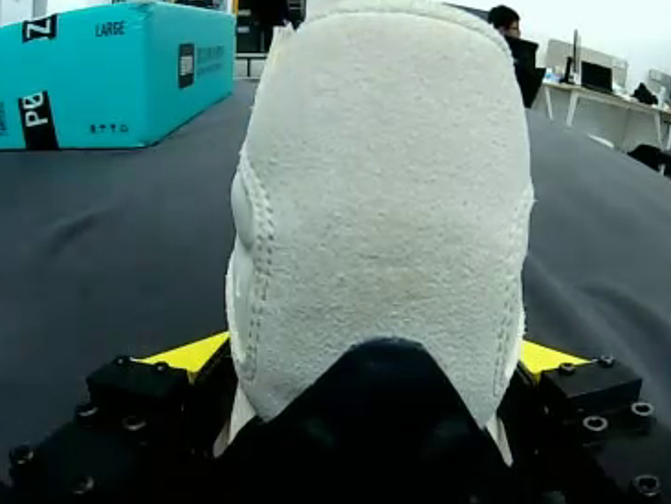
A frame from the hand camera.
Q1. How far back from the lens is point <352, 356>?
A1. 64 millimetres

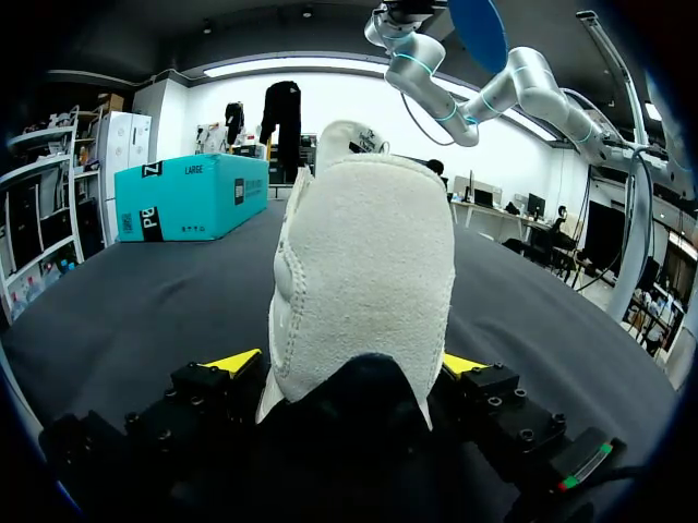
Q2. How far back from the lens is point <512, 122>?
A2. 2653 millimetres

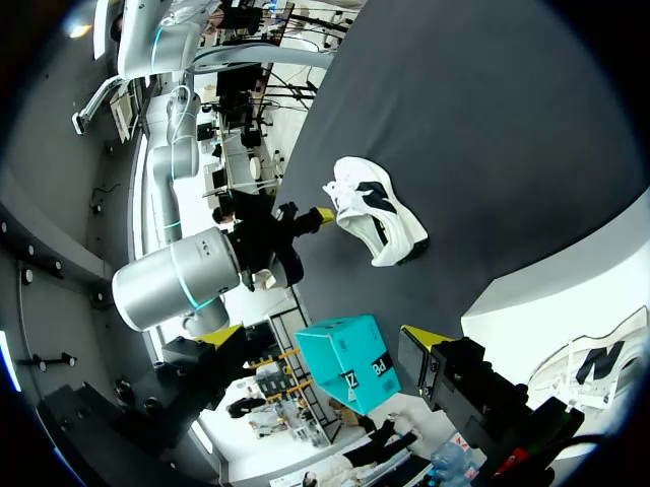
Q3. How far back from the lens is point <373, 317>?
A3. 610 millimetres

